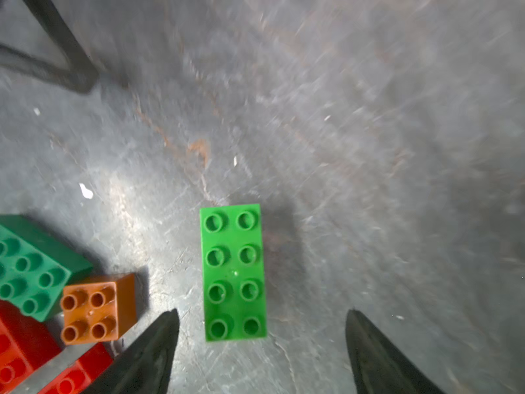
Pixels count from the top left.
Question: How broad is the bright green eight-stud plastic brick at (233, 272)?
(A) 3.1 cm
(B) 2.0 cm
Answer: (A) 3.1 cm

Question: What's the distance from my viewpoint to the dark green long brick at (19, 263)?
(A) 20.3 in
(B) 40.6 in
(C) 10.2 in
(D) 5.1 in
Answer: (D) 5.1 in

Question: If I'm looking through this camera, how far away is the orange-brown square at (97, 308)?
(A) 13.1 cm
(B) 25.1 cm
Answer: (A) 13.1 cm

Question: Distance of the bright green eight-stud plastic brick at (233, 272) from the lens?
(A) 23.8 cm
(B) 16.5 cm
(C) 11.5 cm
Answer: (C) 11.5 cm

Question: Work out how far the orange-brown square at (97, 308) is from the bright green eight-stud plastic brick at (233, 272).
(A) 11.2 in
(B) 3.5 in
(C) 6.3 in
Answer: (B) 3.5 in

